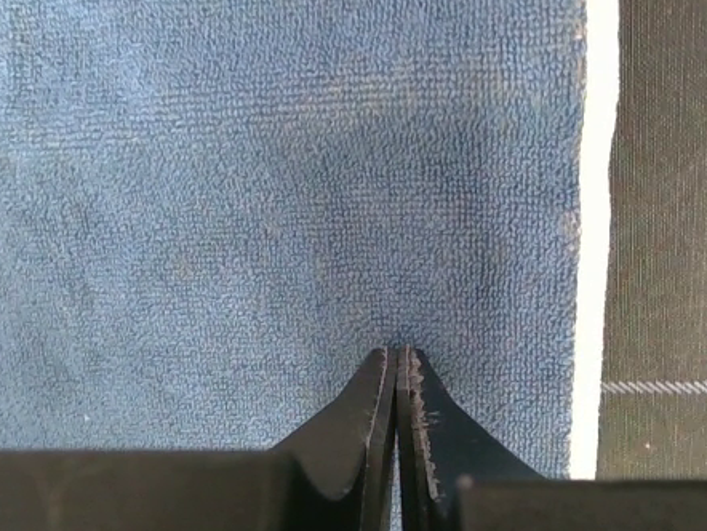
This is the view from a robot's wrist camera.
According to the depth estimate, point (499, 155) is 13 centimeters from the camera.
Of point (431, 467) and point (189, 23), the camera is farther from point (189, 23).
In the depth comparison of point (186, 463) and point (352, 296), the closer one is point (186, 463).
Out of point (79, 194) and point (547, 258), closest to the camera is point (547, 258).
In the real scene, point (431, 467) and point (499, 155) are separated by 8 centimeters, point to point.
